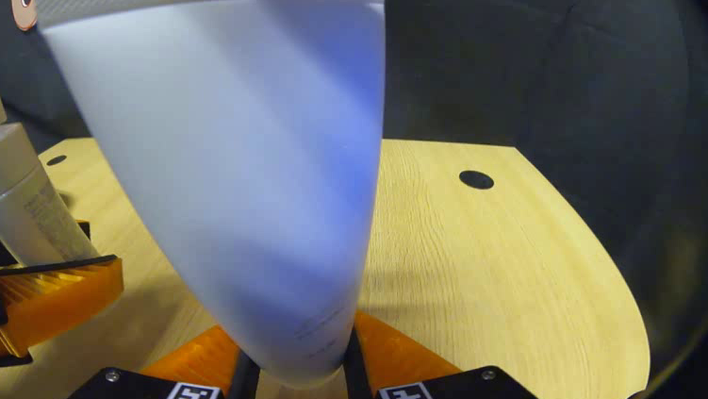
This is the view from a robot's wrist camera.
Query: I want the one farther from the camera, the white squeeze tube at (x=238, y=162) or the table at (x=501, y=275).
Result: The table
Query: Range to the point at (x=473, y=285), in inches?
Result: About 10.3 inches
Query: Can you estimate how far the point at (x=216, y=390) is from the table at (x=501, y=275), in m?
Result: About 0.280 meters
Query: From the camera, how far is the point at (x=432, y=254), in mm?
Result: About 300 millimeters
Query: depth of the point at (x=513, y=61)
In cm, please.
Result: About 39.5 centimeters
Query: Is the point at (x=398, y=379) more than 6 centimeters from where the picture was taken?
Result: Yes
